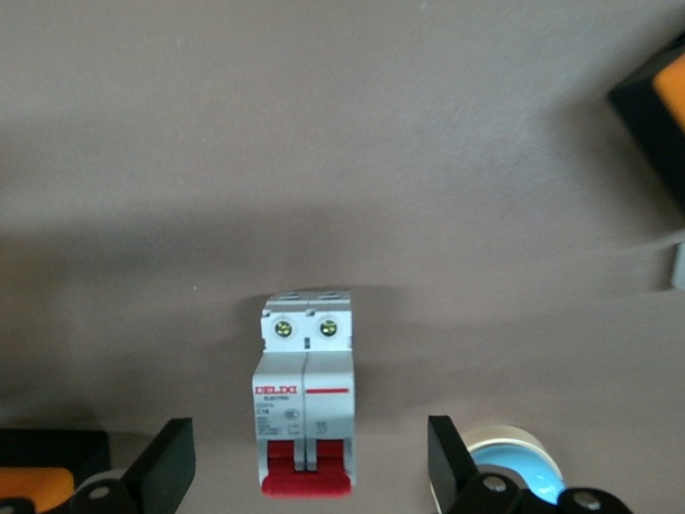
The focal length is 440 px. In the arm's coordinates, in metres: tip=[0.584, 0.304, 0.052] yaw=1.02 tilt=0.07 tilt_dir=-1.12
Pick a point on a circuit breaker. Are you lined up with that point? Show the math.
Circuit breaker: at (306, 393)
Spot straight below the gripper: (310, 427)
Offset right in the image ≈ 0.000 m
Offset up in the image ≈ 0.017 m
Image right, in the arm's axes = (cos(yaw), sin(yaw)) = (cos(1.02), sin(1.02)) = (0.523, 0.852)
Image up, in the arm's axes = (-sin(yaw), cos(yaw)) = (-0.852, 0.523)
Move = offset right * image right + offset up * image up = 0.000 * (0.523, 0.852) + 0.017 * (-0.852, 0.523) = (-0.014, 0.009) m
New position = tip + move = (0.584, 0.304) + (-0.014, 0.009) = (0.570, 0.313) m
Length of the move = sqrt((-0.014)^2 + 0.009^2) = 0.017 m
Lined up (within 0.02 m)? 0.017 < 0.02, so yes
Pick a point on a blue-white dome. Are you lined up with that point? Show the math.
Blue-white dome: at (516, 465)
Spot straight below the gripper: (310, 427)
Offset right in the image ≈ 0.093 m
Offset up in the image ≈ -0.038 m
Image right, in the arm's axes = (cos(yaw), sin(yaw)) = (cos(1.02), sin(1.02)) = (0.523, 0.852)
Image up, in the arm's axes = (-sin(yaw), cos(yaw)) = (-0.852, 0.523)
Move = offset right * image right + offset up * image up = 0.093 * (0.523, 0.852) + (-0.038) * (-0.852, 0.523) = (0.081, 0.059) m
New position = tip + move = (0.584, 0.304) + (0.081, 0.059) = (0.665, 0.363) m
Length of the move = sqrt(0.081^2 + 0.059^2) = 0.100 m
Lined up (within 0.02 m)? 0.100 >= 0.02, so no
